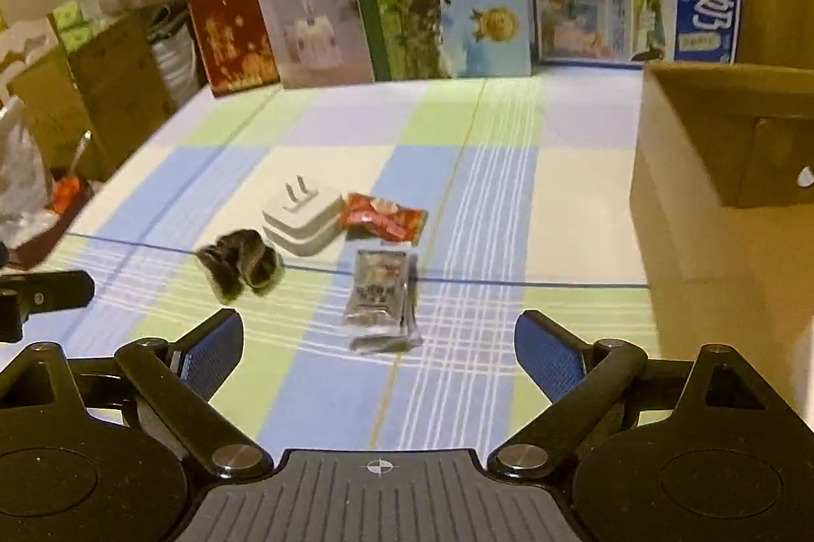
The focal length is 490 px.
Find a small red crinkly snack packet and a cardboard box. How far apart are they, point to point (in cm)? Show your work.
Small red crinkly snack packet: pixel (396, 223), depth: about 39.3 cm
Cardboard box: pixel (765, 197), depth: about 32.0 cm
Difference in the image plane: about 31.6 cm
Depth difference = 39.3 - 32.0 = 7.3 cm
Distance = sqrt(difference in the image plane^2 + depth difference^2) = sqrt(31.6^2 + 7.3^2) = 32.4 cm
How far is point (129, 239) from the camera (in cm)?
46.0
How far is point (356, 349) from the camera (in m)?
0.32
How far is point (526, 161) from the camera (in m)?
0.45
